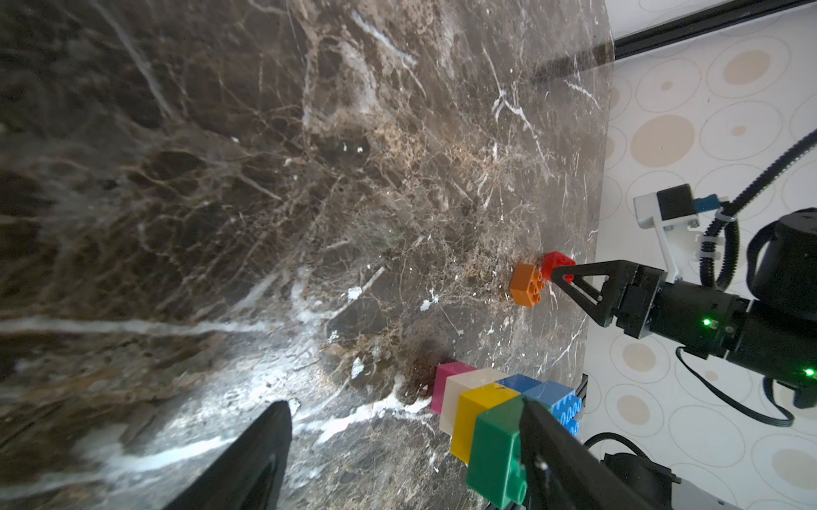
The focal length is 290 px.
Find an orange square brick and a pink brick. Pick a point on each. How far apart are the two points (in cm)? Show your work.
Orange square brick: pixel (526, 282), depth ~ 29.4 cm
Pink brick: pixel (449, 369), depth ~ 20.7 cm
Offset in the image plane ~ 10.6 cm
Depth offset = 29.4 - 20.7 = 8.7 cm
Total distance = sqrt(offset in the image plane**2 + depth offset**2) = sqrt(10.6**2 + 8.7**2) = 13.7 cm
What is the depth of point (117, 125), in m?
0.08
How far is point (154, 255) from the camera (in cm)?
9.2
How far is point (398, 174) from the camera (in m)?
0.17
